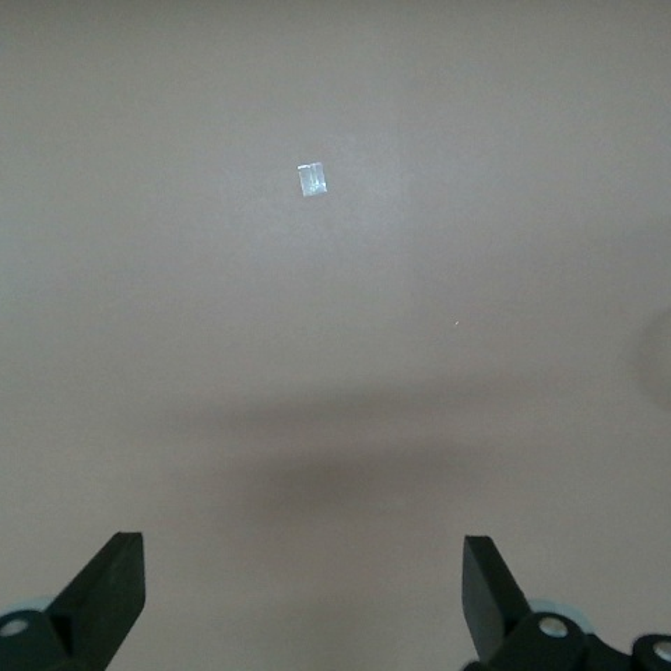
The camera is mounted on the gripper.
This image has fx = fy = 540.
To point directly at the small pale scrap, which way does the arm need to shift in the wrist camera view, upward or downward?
Needs to go up.
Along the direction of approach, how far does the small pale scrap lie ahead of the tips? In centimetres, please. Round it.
That'd be 39cm.
